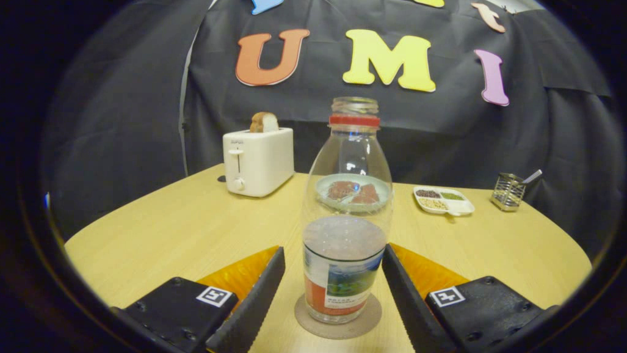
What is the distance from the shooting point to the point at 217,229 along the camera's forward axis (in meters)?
0.320

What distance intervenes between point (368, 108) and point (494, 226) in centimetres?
46.9

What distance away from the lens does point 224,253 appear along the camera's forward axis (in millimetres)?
261

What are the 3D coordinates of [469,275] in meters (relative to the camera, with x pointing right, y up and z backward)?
(0.225, -0.173, -0.193)

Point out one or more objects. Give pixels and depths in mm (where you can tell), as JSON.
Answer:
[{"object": "clear glass bottle", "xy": [347, 214]}, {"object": "round brown coaster", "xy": [339, 330]}, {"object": "white toaster", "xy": [257, 159], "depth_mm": 422}, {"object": "wooden table", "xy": [181, 233], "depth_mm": 292}, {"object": "white divided dish", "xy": [444, 200], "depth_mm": 426}, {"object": "wire holder", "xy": [509, 191]}]

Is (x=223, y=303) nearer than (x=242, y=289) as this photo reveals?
Yes

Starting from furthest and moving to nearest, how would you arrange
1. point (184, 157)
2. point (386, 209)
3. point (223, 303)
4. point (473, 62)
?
point (184, 157) > point (473, 62) > point (386, 209) > point (223, 303)

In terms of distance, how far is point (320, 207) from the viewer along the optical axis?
0.369 feet

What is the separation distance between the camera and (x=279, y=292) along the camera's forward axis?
0.192m

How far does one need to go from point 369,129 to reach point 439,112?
2.243 feet

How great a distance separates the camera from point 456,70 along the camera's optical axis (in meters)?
0.533

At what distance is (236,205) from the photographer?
414mm

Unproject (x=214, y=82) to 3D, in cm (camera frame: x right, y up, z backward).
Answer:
(-43.3, 45.1, -68.6)

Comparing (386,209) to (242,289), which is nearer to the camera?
(242,289)

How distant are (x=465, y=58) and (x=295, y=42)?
2.356ft

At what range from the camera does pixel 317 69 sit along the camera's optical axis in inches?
24.72

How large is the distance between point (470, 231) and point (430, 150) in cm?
41.9

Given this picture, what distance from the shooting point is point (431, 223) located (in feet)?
1.122
